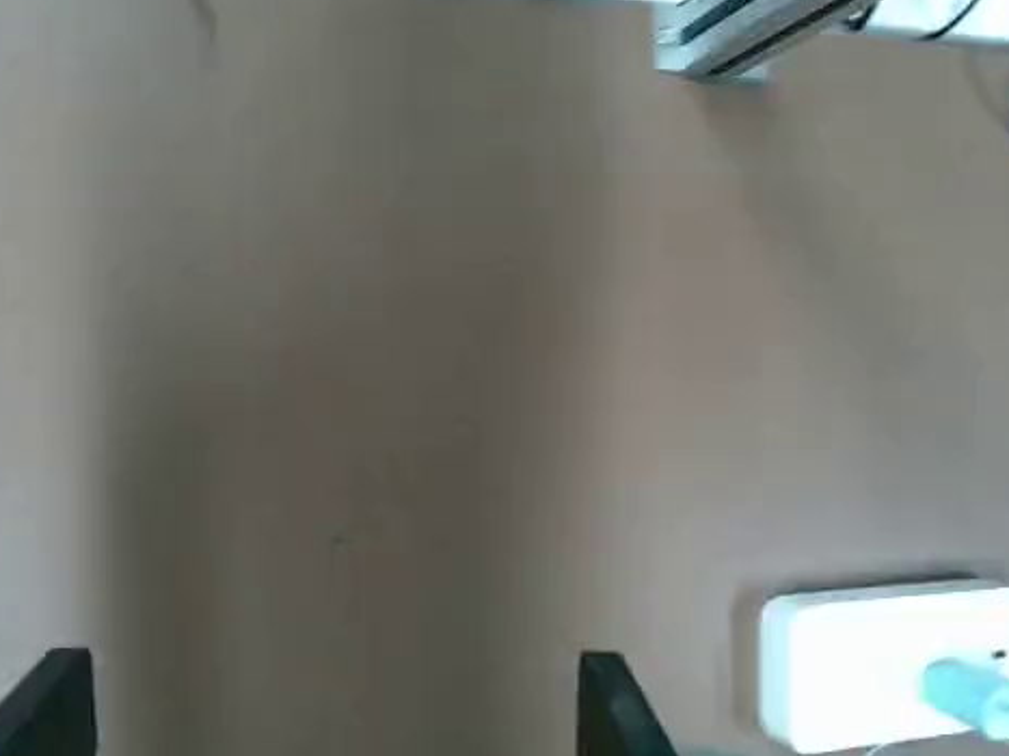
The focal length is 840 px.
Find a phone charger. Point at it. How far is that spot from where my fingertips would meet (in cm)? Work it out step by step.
Where the fingertips would meet: at (341, 664), depth ~ 15.6 cm
Phone charger: at (979, 692), depth ~ 48.1 cm
Ahead = object depth - fingertip depth = 48.1 - 15.6 = 32.5 cm
Right of the fingertips ~ 35.2 cm
Down from the fingertips ~ 12.3 cm
Total distance = sqrt(ahead**2 + right**2 + down**2) = sqrt(32.5**2 + 35.2**2 + 12.3**2) = 49.5 cm
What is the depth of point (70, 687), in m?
0.131
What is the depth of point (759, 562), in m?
0.514
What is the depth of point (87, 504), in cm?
41.4
